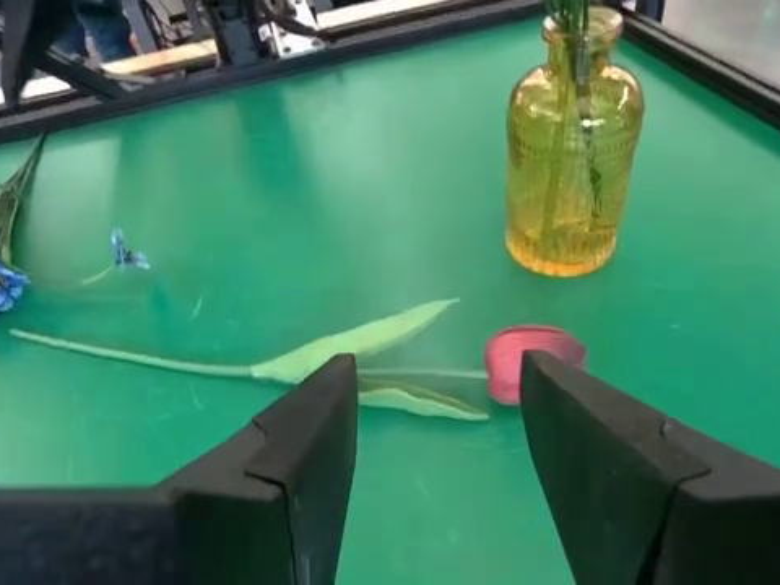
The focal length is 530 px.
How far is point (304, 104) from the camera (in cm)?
50.2
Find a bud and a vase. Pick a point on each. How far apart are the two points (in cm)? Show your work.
Bud: pixel (506, 355), depth ≈ 23.2 cm
Vase: pixel (574, 155), depth ≈ 24.1 cm
Offset in the image plane ≈ 9.7 cm
Depth offset = 24.1 - 23.2 = 0.9 cm
Distance = √(offset in the image plane² + depth offset²) = √(9.7² + 0.9²) = 9.7 cm
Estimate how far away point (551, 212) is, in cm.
26.6
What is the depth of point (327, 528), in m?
0.079
